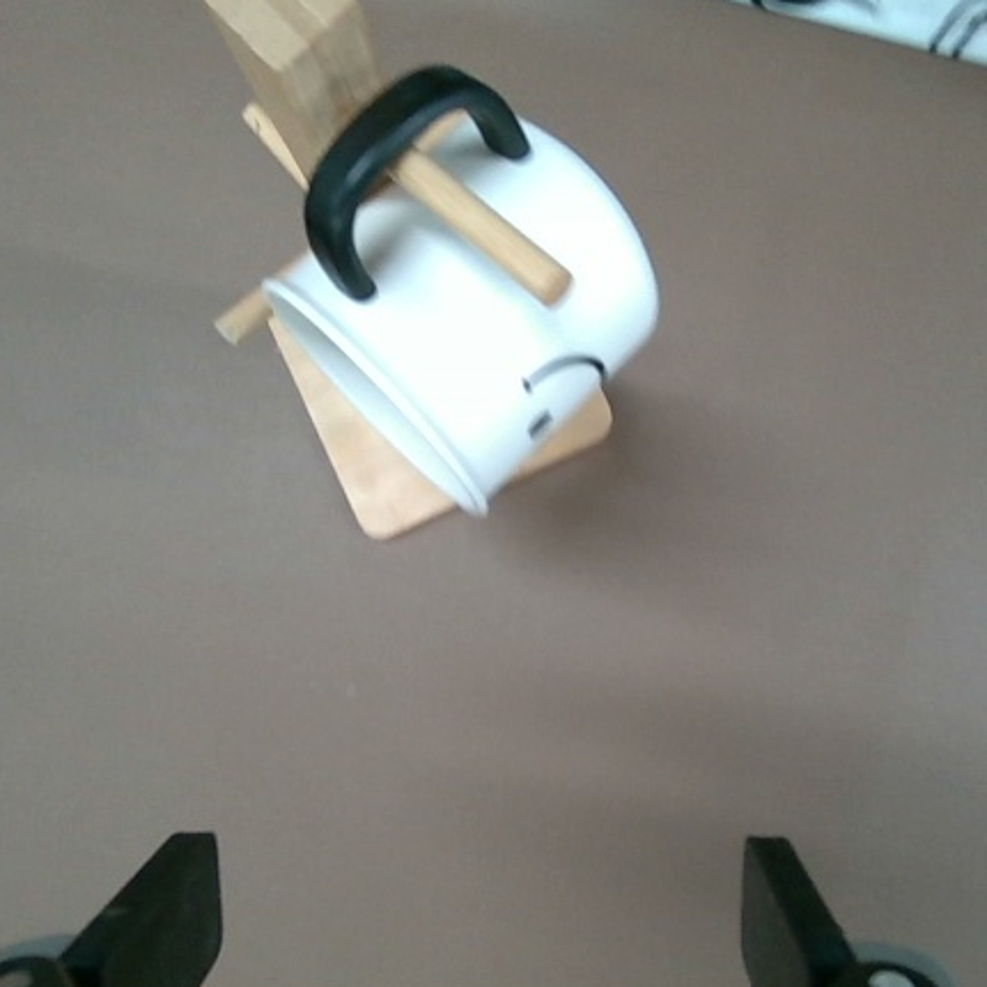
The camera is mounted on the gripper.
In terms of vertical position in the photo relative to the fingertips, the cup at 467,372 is further up.
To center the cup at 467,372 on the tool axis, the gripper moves 0.4 inches to the left and 4.1 inches up.
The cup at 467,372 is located 5.4 inches from the end effector's fingertips.
